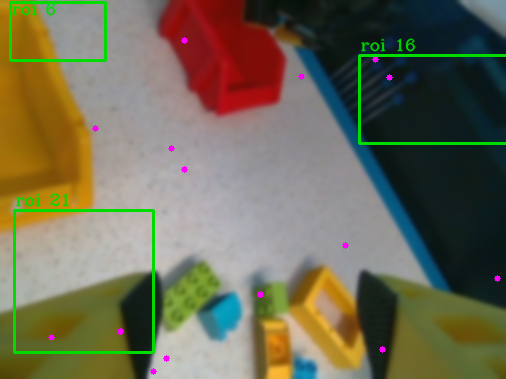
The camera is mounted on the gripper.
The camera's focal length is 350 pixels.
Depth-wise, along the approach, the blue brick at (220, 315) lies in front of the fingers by 15.3 cm.
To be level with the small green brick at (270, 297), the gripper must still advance 19.0 cm.
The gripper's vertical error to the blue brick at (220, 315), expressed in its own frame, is 19.6 cm down.
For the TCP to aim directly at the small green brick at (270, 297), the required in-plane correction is 1.1 cm to the right and 21.3 cm down.
